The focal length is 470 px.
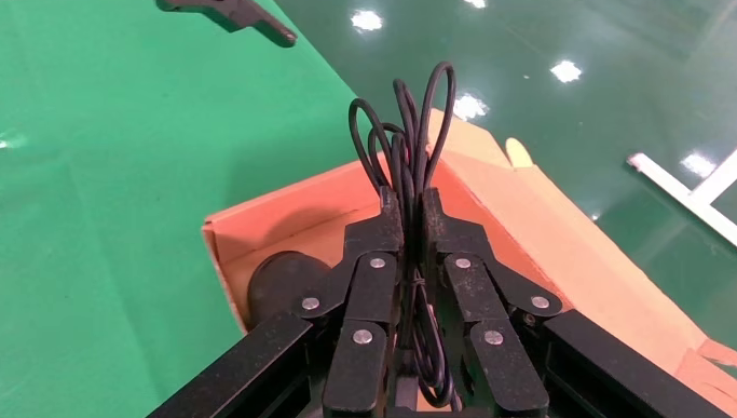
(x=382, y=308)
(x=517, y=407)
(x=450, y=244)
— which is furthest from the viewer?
(x=450, y=244)

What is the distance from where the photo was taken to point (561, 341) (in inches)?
3.54

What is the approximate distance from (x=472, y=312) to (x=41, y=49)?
0.54 m

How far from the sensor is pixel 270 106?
1.542 feet

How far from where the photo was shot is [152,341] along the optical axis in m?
0.31

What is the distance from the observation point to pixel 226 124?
0.44 m

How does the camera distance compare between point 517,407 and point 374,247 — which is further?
point 374,247

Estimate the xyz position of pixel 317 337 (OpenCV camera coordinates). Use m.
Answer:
(-0.010, 0.026, 0.098)

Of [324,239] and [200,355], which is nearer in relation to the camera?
[200,355]

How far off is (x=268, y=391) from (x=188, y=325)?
0.845ft

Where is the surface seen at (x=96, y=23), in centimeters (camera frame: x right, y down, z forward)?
(-29.7, -20.3, 51.1)

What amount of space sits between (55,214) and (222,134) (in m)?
0.15

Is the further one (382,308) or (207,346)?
(207,346)

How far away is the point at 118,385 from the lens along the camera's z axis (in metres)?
0.29

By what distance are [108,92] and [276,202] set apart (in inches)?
9.48

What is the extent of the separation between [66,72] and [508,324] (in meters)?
0.51

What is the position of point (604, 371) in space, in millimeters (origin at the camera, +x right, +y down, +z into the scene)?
(41, 28, 81)

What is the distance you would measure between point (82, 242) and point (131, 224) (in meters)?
0.03

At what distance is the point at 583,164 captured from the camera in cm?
156.8

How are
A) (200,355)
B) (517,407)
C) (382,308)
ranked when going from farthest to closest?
1. (200,355)
2. (382,308)
3. (517,407)

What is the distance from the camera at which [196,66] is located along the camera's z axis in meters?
0.49

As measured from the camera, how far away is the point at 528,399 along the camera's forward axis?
7.4cm

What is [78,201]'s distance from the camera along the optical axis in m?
0.36
